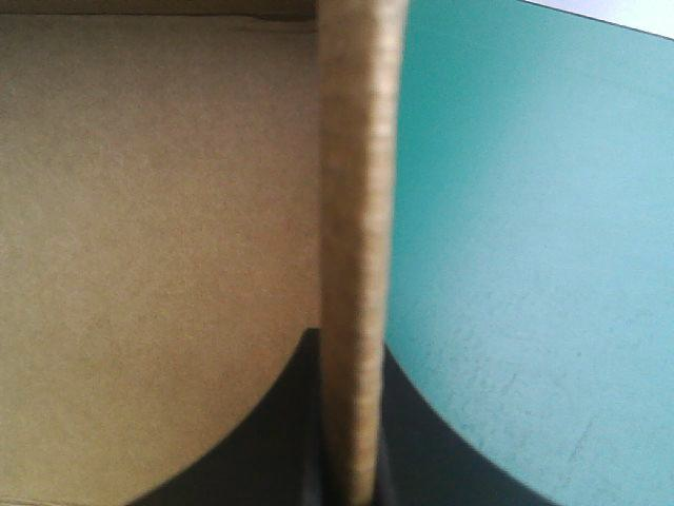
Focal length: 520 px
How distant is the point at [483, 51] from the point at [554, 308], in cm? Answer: 21.1
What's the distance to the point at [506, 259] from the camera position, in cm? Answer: 34.5
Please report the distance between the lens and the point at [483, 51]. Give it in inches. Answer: 16.4
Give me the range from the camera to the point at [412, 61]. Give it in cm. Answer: 42.2
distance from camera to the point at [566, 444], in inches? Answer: 11.8
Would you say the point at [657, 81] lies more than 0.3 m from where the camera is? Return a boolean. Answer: true
